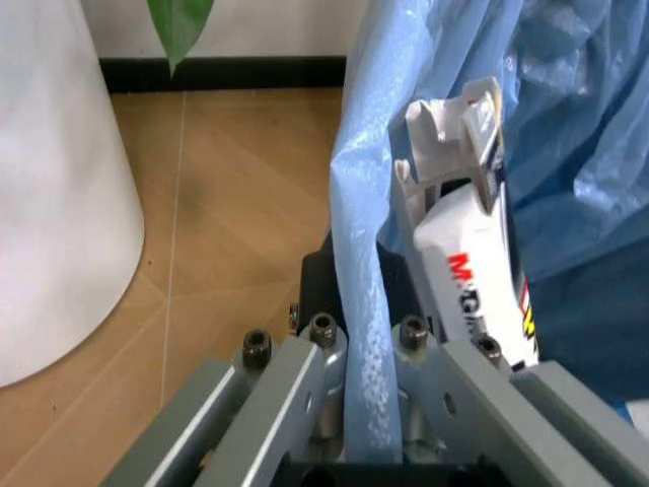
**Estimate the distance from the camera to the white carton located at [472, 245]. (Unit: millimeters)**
102 mm

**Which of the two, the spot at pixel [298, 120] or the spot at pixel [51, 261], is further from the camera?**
the spot at pixel [298, 120]

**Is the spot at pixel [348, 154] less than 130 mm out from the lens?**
yes

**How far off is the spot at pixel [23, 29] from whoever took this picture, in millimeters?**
290 mm

